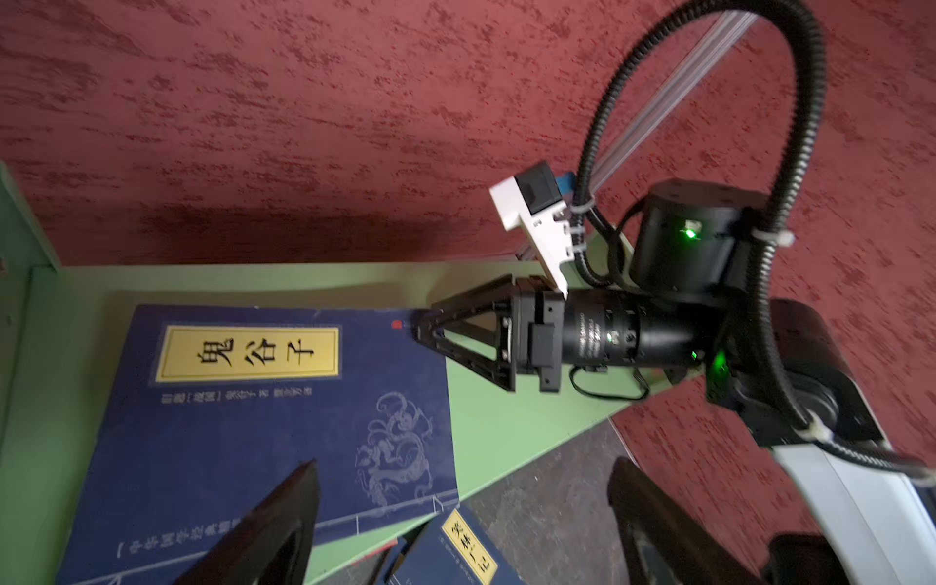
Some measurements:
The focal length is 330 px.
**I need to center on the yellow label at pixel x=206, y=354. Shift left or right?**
left

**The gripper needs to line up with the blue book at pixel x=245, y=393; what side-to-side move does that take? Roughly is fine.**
left 12 centimeters

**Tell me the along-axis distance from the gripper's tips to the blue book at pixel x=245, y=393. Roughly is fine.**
8 centimeters

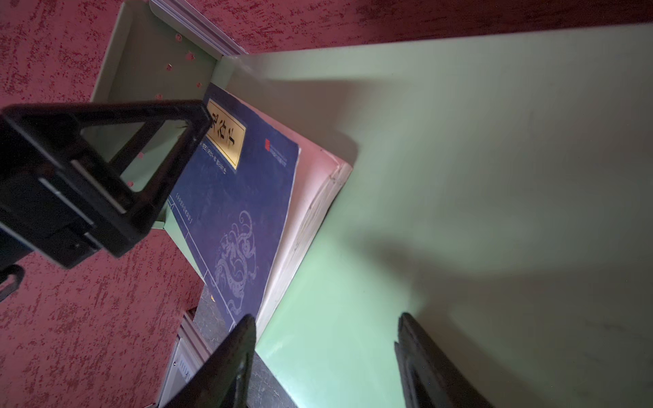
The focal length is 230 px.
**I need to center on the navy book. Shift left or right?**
left

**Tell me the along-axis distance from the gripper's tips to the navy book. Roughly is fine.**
9 centimeters

